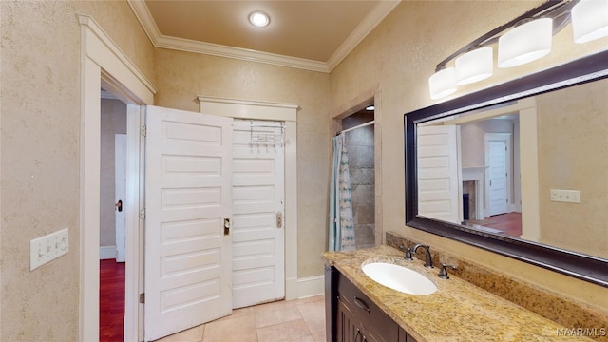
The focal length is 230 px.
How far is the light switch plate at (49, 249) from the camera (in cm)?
92.9
